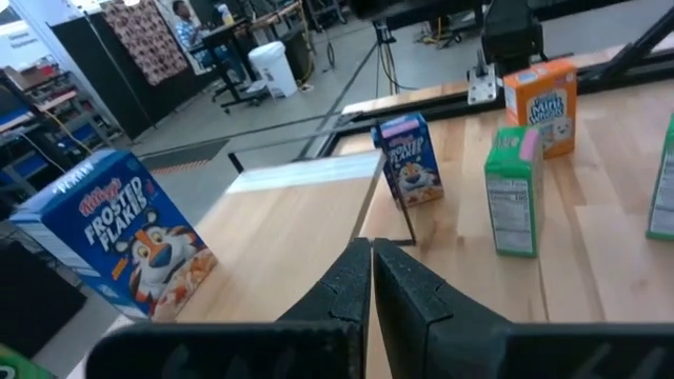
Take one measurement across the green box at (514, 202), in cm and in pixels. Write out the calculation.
Actual size ~ 13.7 cm
Endpoints: (512, 128), (516, 255)
Apparent size = sqrt((516 - 512)**2 + (255 - 128)**2) = 127 px
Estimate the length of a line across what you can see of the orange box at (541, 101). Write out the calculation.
Actual size ~ 12.8 cm
Endpoints: (538, 64), (546, 157)
Apparent size = sqrt((546 - 538)**2 + (157 - 64)**2) = 93 px
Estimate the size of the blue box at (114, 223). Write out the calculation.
Actual size ~ 12.5 cm
Endpoints: (60, 178), (194, 289)
Apparent size = sqrt((194 - 60)**2 + (289 - 178)**2) = 174 px
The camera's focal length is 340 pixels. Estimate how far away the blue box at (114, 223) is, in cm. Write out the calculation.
Distance = focal length * actual size / apparent size = 340 * 12.5 / 174 = 24.4 cm
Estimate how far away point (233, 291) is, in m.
0.270
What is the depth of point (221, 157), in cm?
327.3
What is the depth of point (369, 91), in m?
3.343
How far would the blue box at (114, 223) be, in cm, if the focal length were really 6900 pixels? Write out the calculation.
Distance = focal length * actual size / apparent size = 6900 * 12.5 / 174 = 495.7 cm
